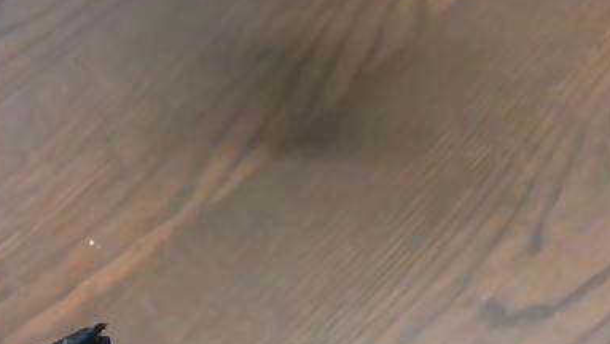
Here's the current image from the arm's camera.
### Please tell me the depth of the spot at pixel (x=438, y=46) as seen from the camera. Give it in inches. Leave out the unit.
15.4

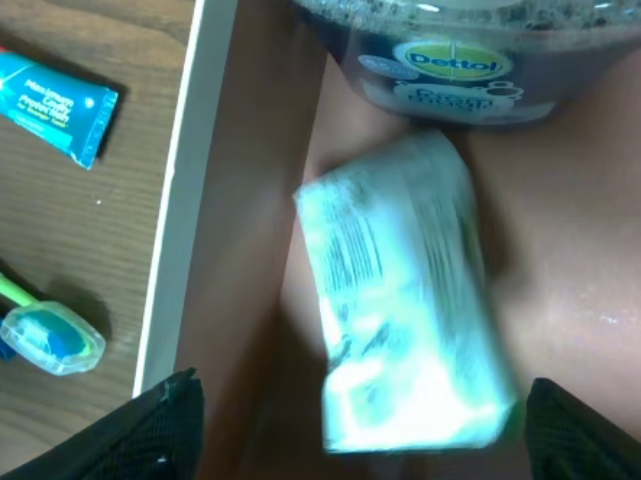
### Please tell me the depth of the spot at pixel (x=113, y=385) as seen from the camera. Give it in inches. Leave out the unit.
8.5

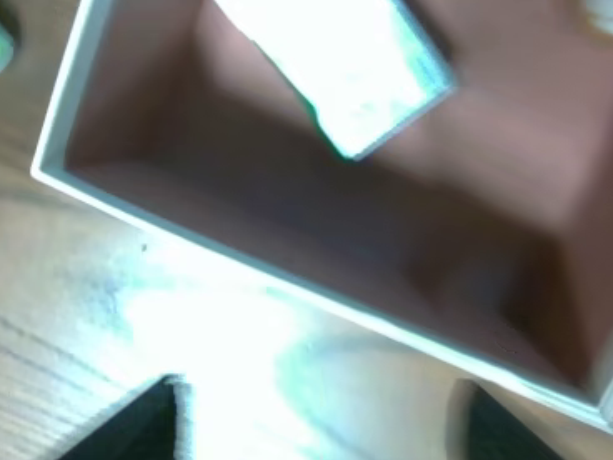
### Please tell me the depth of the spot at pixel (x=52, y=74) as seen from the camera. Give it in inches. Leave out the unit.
9.7

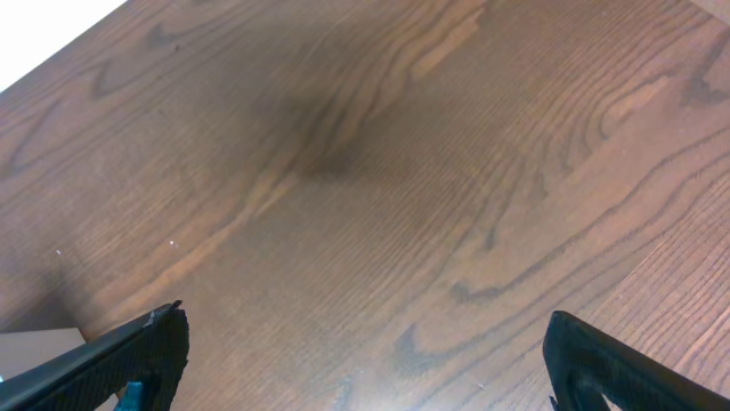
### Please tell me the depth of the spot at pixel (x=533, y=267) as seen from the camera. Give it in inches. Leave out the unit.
13.4

